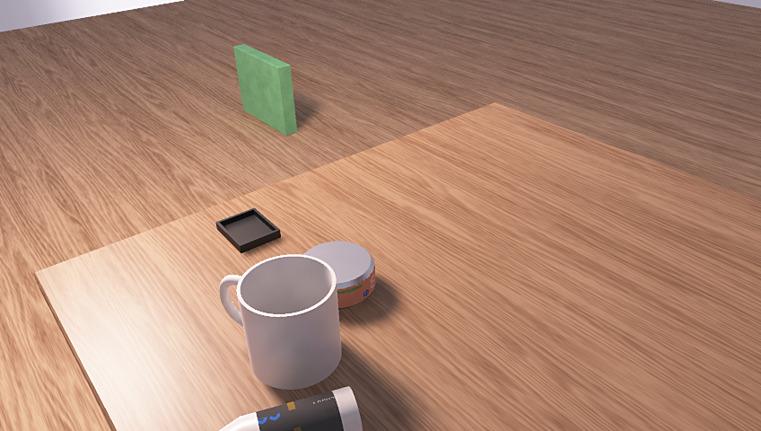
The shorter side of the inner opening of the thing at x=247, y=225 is 4.9 cm.
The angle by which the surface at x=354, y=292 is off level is 90°.
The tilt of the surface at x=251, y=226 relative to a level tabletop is 0°.
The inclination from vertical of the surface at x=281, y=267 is 0°.
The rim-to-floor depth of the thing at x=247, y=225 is 0.8 cm.
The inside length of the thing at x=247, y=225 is 6.2 cm.
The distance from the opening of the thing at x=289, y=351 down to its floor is 8.0 cm.
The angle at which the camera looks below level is 32°.
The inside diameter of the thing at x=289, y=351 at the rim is 8.2 cm.
